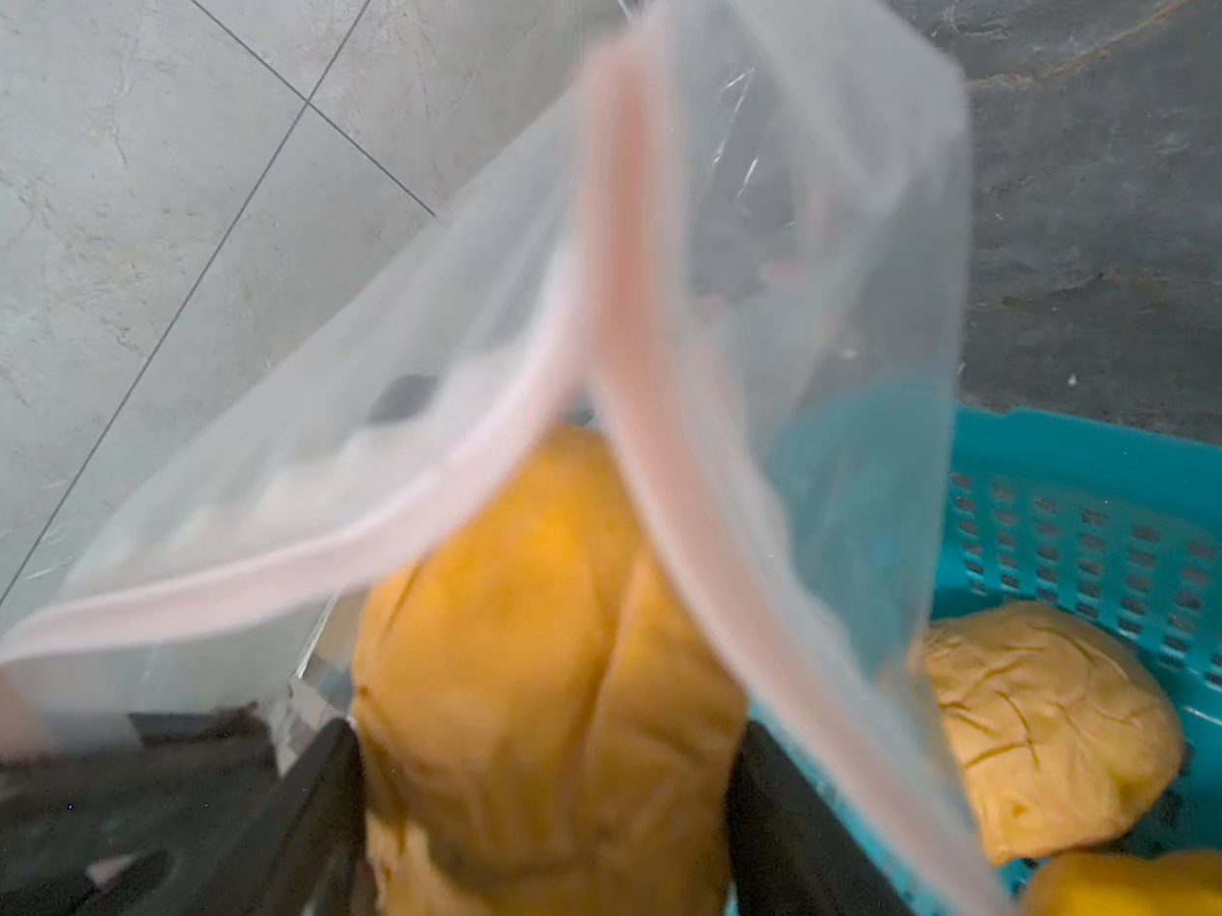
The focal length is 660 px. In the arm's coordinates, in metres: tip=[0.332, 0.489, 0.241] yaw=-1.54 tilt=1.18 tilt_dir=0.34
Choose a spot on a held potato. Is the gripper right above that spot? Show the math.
Held potato: pixel (544, 596)
Going straight down, the gripper lands at: (556, 747)
Error right in the picture ≈ 0.013 m
Error up in the picture ≈ 0.013 m
Picture right, in the arm's axes = (cos(yaw), sin(yaw)) = (cos(-1.54), sin(-1.54)) = (0.031, -1.000)
Picture up, in the arm's axes = (-sin(yaw), cos(yaw)) = (1.000, 0.031)
Move = error right · picture right + error up · picture up = 0.013 · (0.031, -1.000) + 0.013 · (1.000, 0.031) = (0.013, -0.013) m
Target = tip + move = (0.332, 0.489) + (0.013, -0.013) = (0.345, 0.476) m
Length of the move = √(0.013² + (-0.013)²) = 0.018 m
Lined up (within 0.02 m)? 0.018 < 0.02, so yes
